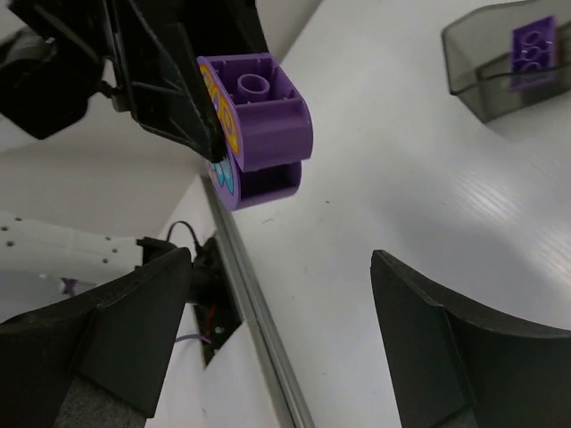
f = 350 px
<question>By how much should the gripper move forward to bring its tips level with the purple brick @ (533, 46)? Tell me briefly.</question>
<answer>That'd be 220 millimetres.</answer>
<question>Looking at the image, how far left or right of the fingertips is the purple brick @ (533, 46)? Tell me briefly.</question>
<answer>That's 211 millimetres right.</answer>
